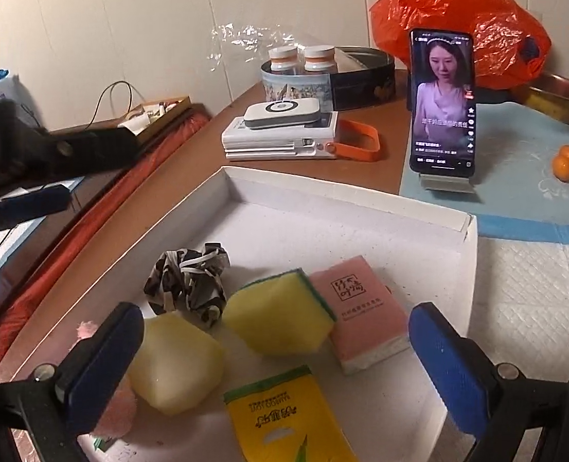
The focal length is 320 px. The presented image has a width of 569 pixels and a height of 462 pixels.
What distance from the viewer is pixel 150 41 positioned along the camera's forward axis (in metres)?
0.755

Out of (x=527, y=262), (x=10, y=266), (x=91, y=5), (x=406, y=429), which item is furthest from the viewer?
(x=91, y=5)

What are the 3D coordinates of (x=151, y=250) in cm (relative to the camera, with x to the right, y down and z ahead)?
(-11.9, 1.8, 26.6)

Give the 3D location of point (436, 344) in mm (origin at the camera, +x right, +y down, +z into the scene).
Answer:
(49, 37, 89)

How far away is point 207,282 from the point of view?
0.231m

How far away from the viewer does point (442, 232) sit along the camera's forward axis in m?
0.237

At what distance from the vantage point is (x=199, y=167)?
413 mm

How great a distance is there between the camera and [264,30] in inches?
23.38

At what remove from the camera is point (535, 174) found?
303 millimetres

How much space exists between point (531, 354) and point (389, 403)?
4.45 inches

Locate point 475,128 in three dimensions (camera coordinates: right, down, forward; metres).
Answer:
(0.204, -0.106, 0.280)

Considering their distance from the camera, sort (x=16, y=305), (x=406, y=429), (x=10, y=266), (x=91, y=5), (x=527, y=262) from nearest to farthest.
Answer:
(x=406, y=429) < (x=527, y=262) < (x=16, y=305) < (x=10, y=266) < (x=91, y=5)

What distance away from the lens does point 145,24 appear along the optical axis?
2.358 feet

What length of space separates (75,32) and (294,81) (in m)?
0.935

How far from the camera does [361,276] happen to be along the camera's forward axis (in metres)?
0.208

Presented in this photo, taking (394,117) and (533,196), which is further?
(394,117)

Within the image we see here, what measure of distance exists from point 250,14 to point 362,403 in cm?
80.5

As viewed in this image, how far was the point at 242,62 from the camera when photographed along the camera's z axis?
2.135 feet

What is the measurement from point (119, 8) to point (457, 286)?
3.512 ft

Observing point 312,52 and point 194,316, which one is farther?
point 312,52

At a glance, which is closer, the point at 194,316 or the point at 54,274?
the point at 194,316

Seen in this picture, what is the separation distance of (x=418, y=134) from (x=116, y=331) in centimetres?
32.1

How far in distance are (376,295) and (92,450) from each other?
228 mm
